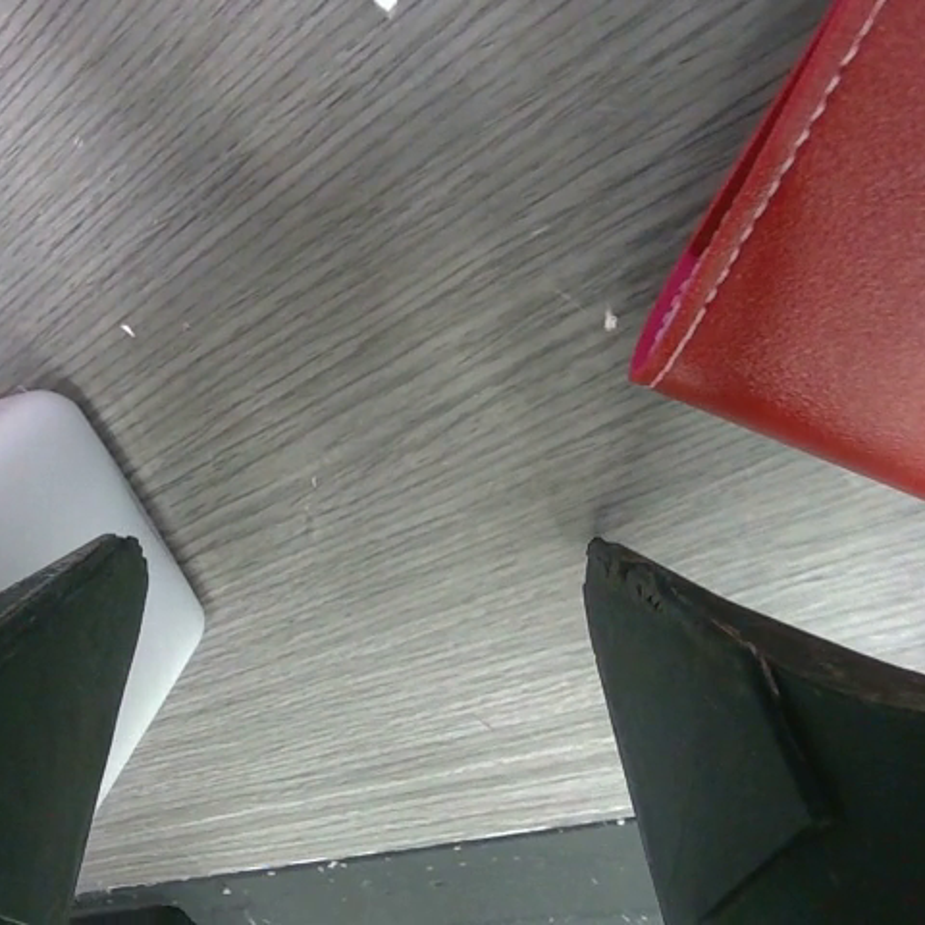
Q1. Is the red cover located at (x=825, y=313) left or right of the gripper, and by how much?
A1. Right: 6 cm.

Q2. Estimate the distance from the camera to the red cover located at (x=825, y=313).
A2. Approximately 10 cm.

